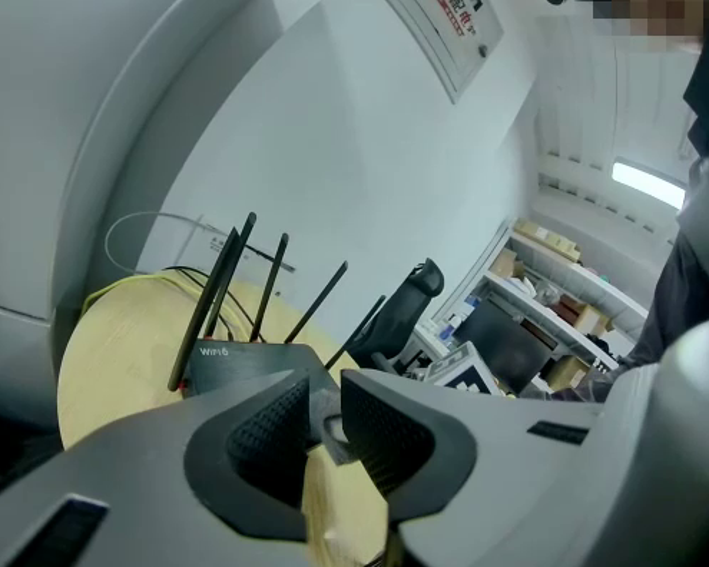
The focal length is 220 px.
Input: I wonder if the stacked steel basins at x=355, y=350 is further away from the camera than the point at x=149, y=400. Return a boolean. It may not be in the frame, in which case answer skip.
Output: skip
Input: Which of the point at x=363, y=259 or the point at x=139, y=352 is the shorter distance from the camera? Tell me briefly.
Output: Should be the point at x=139, y=352.
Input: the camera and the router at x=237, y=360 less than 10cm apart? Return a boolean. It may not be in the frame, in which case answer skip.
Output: False
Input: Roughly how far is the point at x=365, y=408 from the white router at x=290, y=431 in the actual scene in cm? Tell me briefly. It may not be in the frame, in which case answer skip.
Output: skip
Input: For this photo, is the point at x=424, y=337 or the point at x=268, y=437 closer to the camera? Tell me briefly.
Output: The point at x=268, y=437 is in front.
